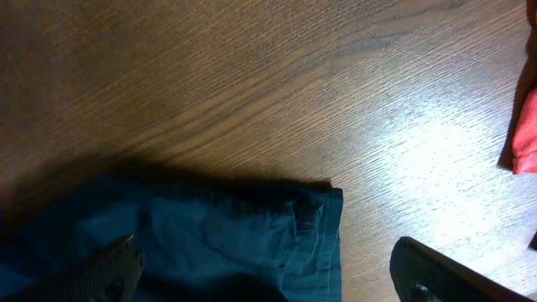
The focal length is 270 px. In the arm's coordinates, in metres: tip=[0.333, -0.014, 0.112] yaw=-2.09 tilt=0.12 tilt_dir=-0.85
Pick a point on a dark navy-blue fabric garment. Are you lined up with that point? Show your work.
Dark navy-blue fabric garment: pixel (221, 234)
Where the gripper would land: (260, 146)
Gap right in the image ~ -0.027 m
Gap up in the image ~ -0.048 m
Image right, in the arm's axes = (cos(yaw), sin(yaw)) = (cos(-2.09), sin(-2.09)) = (-0.496, -0.868)
Image up, in the arm's axes = (-sin(yaw), cos(yaw)) = (0.868, -0.496)
Move = gap right * image right + gap up * image up = -0.027 * (-0.496, -0.868) + (-0.048) * (0.868, -0.496) = (-0.028, 0.047) m
Goal = tip + move = (0.333, -0.014) + (-0.028, 0.047) = (0.305, 0.033) m
Length of the move = sqrt((-0.028)**2 + 0.047**2) = 0.055 m
Lined up (within 0.02 m)? 0.055 >= 0.02, so no
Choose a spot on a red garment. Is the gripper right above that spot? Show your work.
Red garment: pixel (524, 141)
Where the gripper would land: (260, 146)
Gap right in the image ~ 0.209 m
Gap up in the image ~ 0.004 m
Image right, in the arm's axes = (cos(yaw), sin(yaw)) = (cos(-2.09), sin(-2.09)) = (-0.496, -0.868)
Image up, in the arm's axes = (-sin(yaw), cos(yaw)) = (0.868, -0.496)
Move = gap right * image right + gap up * image up = 0.209 * (-0.496, -0.868) + 0.004 * (0.868, -0.496) = (-0.100, -0.183) m
Goal = tip + move = (0.333, -0.014) + (-0.100, -0.183) = (0.233, -0.197) m
Length of the move = sqrt((-0.100)**2 + (-0.183)**2) = 0.209 m
Lined up (within 0.02 m)? 0.209 >= 0.02, so no
